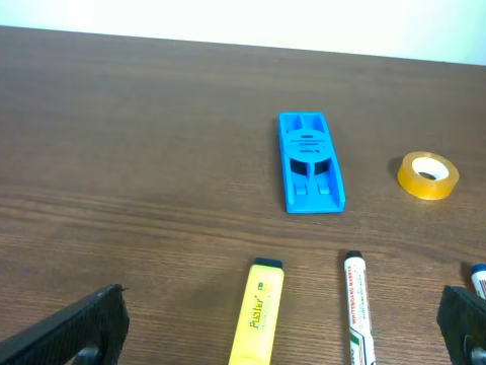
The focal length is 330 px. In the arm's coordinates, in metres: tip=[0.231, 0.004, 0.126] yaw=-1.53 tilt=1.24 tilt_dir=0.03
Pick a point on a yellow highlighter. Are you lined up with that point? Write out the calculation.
Yellow highlighter: at (258, 318)
Where the gripper would land, going straight down: below the image
Offset right in the image ≈ -0.011 m
Offset up in the image ≈ 0.052 m
Image right, in the arm's axes = (cos(yaw), sin(yaw)) = (cos(-1.53), sin(-1.53)) = (0.041, -0.999)
Image up, in the arm's axes = (-sin(yaw), cos(yaw)) = (0.999, 0.041)
Move = offset right × image right + offset up × image up = -0.011 × (0.041, -0.999) + 0.052 × (0.999, 0.041) = (0.051, 0.013) m
New position = tip + move = (0.231, 0.004) + (0.051, 0.013) = (0.282, 0.017) m
Length of the move = √(0.051² + 0.013²) = 0.053 m
Lined up (within 0.02 m)? 0.053 ≥ 0.02, so no
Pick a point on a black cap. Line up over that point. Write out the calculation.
Black cap: at (353, 254)
Where the gripper would land, going straight down: below the image
Offset right in the image ≈ 0.060 m
Offset up in the image ≈ 0.107 m
Image right, in the arm's axes = (cos(yaw), sin(yaw)) = (cos(-1.53), sin(-1.53)) = (0.041, -0.999)
Image up, in the arm's axes = (-sin(yaw), cos(yaw)) = (0.999, 0.041)
Move = offset right × image right + offset up × image up = 0.060 × (0.041, -0.999) + 0.107 × (0.999, 0.041) = (0.109, -0.056) m
New position = tip + move = (0.231, 0.004) + (0.109, -0.056) = (0.340, -0.052) m
Length of the move = √(0.109² + (-0.056)²) = 0.123 m
Lined up already (within 0.02 m)? 0.123 ≥ 0.02, so no
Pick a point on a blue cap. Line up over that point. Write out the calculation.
Blue cap: at (481, 269)
Where the gripper would land, going straight down: below the image
Offset right in the image ≈ 0.160 m
Offset up in the image ≈ 0.097 m
Image right, in the arm's axes = (cos(yaw), sin(yaw)) = (cos(-1.53), sin(-1.53)) = (0.041, -0.999)
Image up, in the arm's axes = (-sin(yaw), cos(yaw)) = (0.999, 0.041)
Move = offset right × image right + offset up × image up = 0.160 × (0.041, -0.999) + 0.097 × (0.999, 0.041) = (0.103, -0.156) m
New position = tip + move = (0.231, 0.004) + (0.103, -0.156) = (0.334, -0.152) m
Length of the move = √(0.103² + (-0.156)²) = 0.187 m
Lined up already (within 0.02 m)? 0.187 ≥ 0.02, so no
